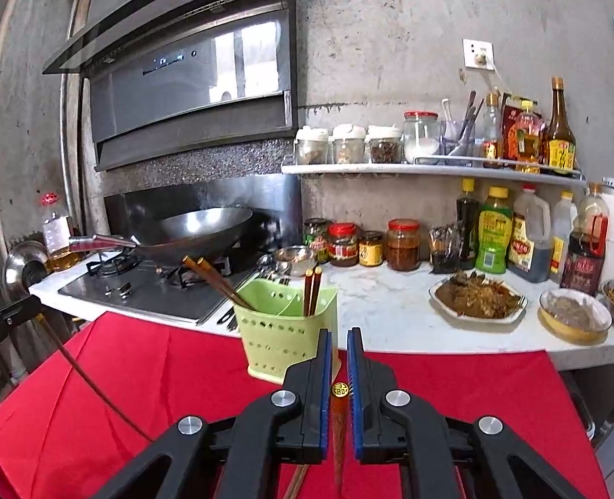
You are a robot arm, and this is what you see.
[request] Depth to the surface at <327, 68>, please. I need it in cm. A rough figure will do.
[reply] 74
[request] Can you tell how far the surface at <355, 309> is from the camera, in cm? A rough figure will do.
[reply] 63
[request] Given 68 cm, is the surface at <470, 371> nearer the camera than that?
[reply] Yes
